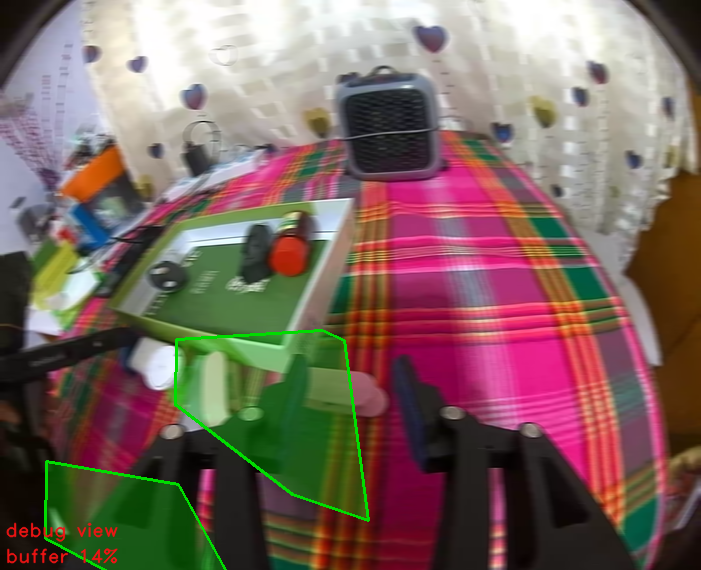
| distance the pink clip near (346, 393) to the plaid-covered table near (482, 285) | 4.8 in. |
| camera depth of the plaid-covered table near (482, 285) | 6.9 in. |
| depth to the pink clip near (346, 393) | 4.8 in. |
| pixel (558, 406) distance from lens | 4.2 in. |
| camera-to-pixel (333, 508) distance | 4.0 in. |
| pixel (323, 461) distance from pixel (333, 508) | 1.1 in. |
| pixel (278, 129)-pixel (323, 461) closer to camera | Pixel (323, 461). |
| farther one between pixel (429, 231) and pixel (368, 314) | Pixel (429, 231). |
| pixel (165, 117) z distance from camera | 17.4 in. |
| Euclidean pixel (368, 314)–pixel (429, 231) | 4.0 in. |
